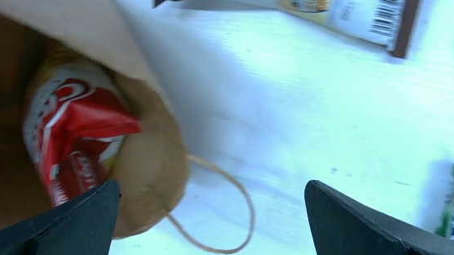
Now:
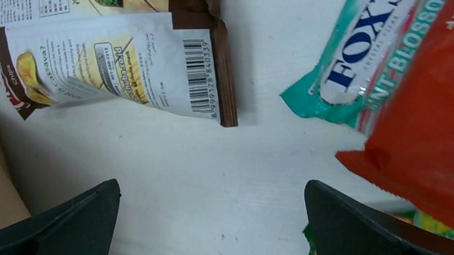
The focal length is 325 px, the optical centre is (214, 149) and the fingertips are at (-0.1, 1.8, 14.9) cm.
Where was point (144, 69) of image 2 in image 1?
out of view
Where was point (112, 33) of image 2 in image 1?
out of view
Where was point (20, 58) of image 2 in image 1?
out of view
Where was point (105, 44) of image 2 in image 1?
out of view
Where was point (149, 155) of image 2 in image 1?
[277, 75]
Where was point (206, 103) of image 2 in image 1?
[387, 25]
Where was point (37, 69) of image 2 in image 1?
out of view
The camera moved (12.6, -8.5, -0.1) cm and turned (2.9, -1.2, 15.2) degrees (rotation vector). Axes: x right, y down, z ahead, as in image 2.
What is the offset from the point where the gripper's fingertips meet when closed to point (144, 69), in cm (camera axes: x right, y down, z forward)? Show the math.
Same point in image 1: out of view, so can't triangulate
Depth: about 25.9 cm
Right of the camera = (x - centre x) * depth / focal length = (144 - 214) * 25.9 / 325 = -5.6 cm
Down from the camera = (y - centre y) * depth / focal length = (69 - 149) * 25.9 / 325 = -6.4 cm
Offset = (right, down, depth) - fingertips = (-5.6, -6.4, 25.9) - (-0.1, 1.8, 14.9) = (-5.5, -8.2, 11.0) cm
Between the fingers? no
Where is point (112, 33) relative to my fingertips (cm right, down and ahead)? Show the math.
Same point in image 1: out of view, so can't triangulate
Depth: about 25.2 cm
Right of the camera = (x - centre x) * depth / focal length = (112 - 214) * 25.2 / 325 = -7.9 cm
Down from the camera = (y - centre y) * depth / focal length = (33 - 149) * 25.2 / 325 = -9.0 cm
Offset = (right, down, depth) - fingertips = (-7.9, -9.0, 25.2) - (-0.1, 1.8, 14.9) = (-7.8, -10.8, 10.3) cm
Between the fingers? no
